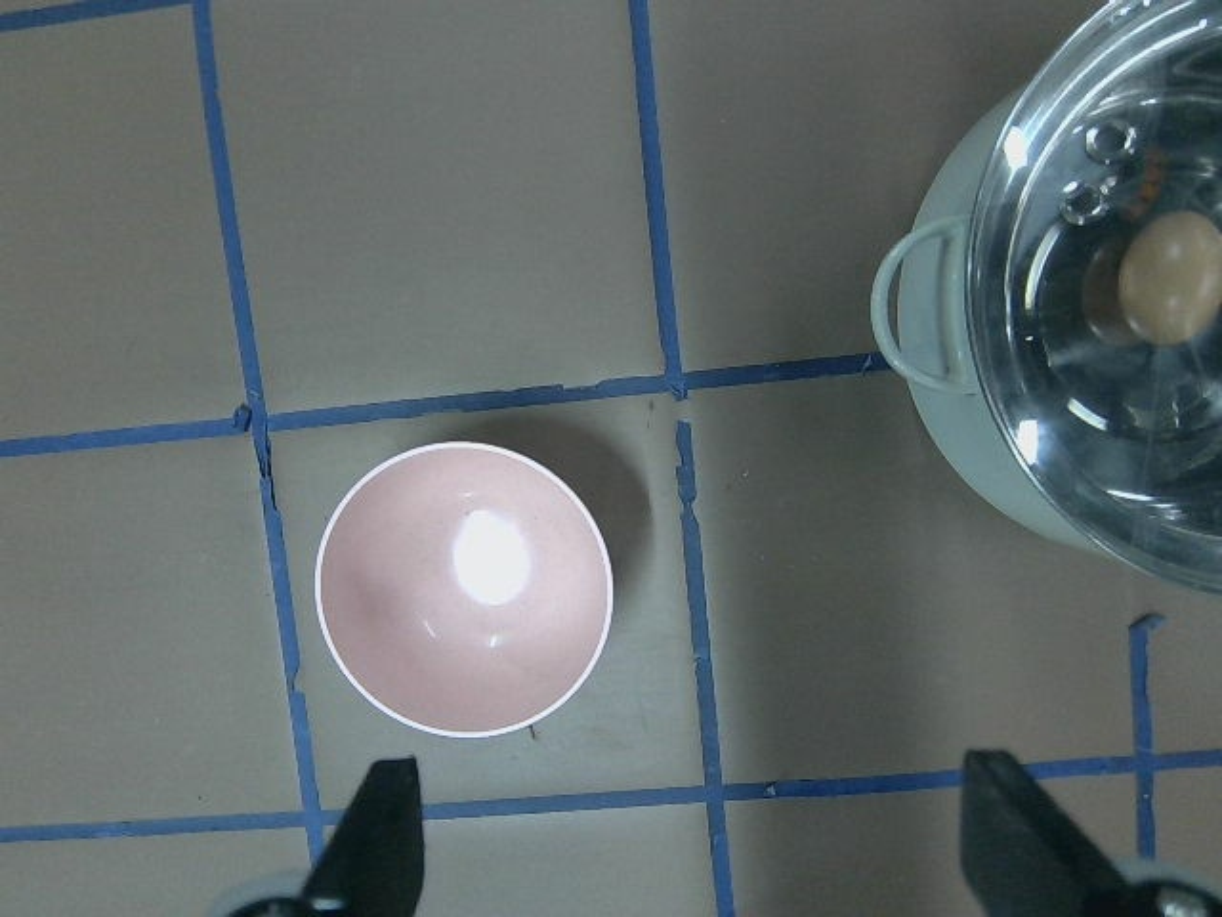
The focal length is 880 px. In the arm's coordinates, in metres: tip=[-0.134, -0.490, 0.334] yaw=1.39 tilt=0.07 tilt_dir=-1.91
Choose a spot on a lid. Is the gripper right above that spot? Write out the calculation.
Lid: pixel (1096, 239)
Going straight down, the gripper lands at: (682, 507)
Gap right in the image ≈ 0.195 m
Gap up in the image ≈ 0.133 m
Image right, in the arm's axes = (cos(yaw), sin(yaw)) = (cos(1.39), sin(1.39)) = (0.180, 0.984)
Image up, in the arm's axes = (-sin(yaw), cos(yaw)) = (-0.984, 0.180)
Move = gap right × image right + gap up × image up = 0.195 × (0.180, 0.984) + 0.133 × (-0.984, 0.180) = (-0.096, 0.216) m
New position = tip + move = (-0.134, -0.490) + (-0.096, 0.216) = (-0.230, -0.274) m
Length of the move = √((-0.096)² + 0.216²) = 0.236 m
Lined up (within 0.02 m)? 0.236 ≥ 0.02, so no
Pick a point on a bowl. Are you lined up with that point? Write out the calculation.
Bowl: pixel (464, 568)
Going straight down, the gripper lands at: (682, 507)
Gap right in the image ≈ -0.123 m
Gap up in the image ≈ -0.034 m
Image right, in the arm's axes = (cos(yaw), sin(yaw)) = (cos(1.39), sin(1.39)) = (0.180, 0.984)
Image up, in the arm's axes = (-sin(yaw), cos(yaw)) = (-0.984, 0.180)
Move = gap right × image right + gap up × image up = -0.123 × (0.180, 0.984) + (-0.034) × (-0.984, 0.180) = (0.011, -0.127) m
New position = tip + move = (-0.134, -0.490) + (0.011, -0.127) = (-0.123, -0.617) m
Length of the move = √(0.011² + (-0.127)²) = 0.127 m
Lined up (within 0.02 m)? 0.127 ≥ 0.02, so no
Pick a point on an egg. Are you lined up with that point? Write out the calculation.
Egg: pixel (1169, 285)
Going straight down, the gripper lands at: (682, 507)
Gap right in the image ≈ 0.216 m
Gap up in the image ≈ 0.110 m
Image right, in the arm's axes = (cos(yaw), sin(yaw)) = (cos(1.39), sin(1.39)) = (0.180, 0.984)
Image up, in the arm's axes = (-sin(yaw), cos(yaw)) = (-0.984, 0.180)
Move = gap right × image right + gap up × image up = 0.216 × (0.180, 0.984) + 0.110 × (-0.984, 0.180) = (-0.069, 0.232) m
New position = tip + move = (-0.134, -0.490) + (-0.069, 0.232) = (-0.203, -0.258) m
Length of the move = √((-0.069)² + 0.232²) = 0.242 m
Lined up (within 0.02 m)? 0.242 ≥ 0.02, so no
